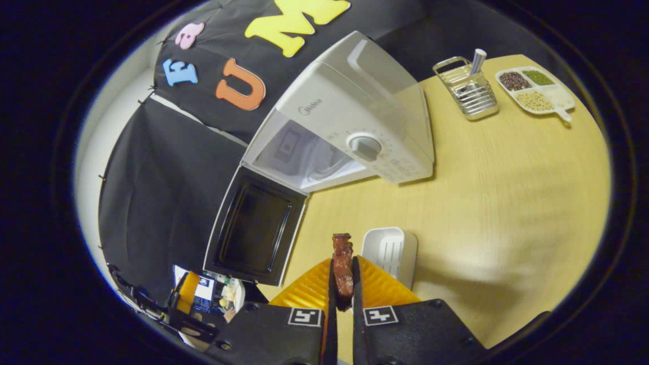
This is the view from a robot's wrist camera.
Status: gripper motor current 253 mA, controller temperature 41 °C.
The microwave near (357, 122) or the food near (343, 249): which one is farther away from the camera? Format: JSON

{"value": "microwave"}

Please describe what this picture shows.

A fisheye view shows a gripper in front of a light wooden table with a white microwave whose door is open, a white tray, a metal rack and a divided dish, with colourful letters on a dark backdrop.

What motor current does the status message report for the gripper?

The reported gripper motor current is 253 mA.

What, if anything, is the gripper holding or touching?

A reddish-brown, elongated object

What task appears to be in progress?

The gripper appears to be moving a reddish-brown item near a white tray and an open microwave.

